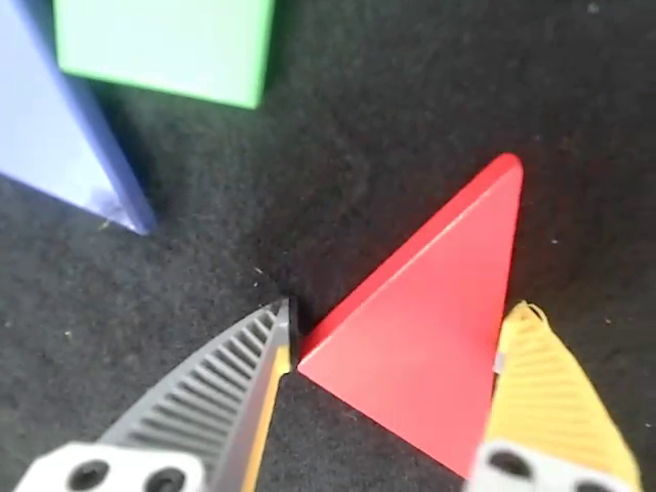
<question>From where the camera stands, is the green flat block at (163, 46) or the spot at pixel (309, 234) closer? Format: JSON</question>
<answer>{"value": "green flat block at (163, 46)"}</answer>
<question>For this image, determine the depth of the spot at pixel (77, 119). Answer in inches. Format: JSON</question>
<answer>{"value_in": 3.3}</answer>
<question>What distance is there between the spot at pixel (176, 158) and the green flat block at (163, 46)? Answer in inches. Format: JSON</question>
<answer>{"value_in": 1.0}</answer>
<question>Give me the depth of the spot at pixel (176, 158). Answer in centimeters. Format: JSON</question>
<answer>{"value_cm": 9.6}</answer>
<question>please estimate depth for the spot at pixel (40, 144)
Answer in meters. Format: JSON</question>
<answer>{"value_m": 0.086}</answer>
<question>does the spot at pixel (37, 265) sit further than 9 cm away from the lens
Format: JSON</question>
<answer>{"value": true}</answer>
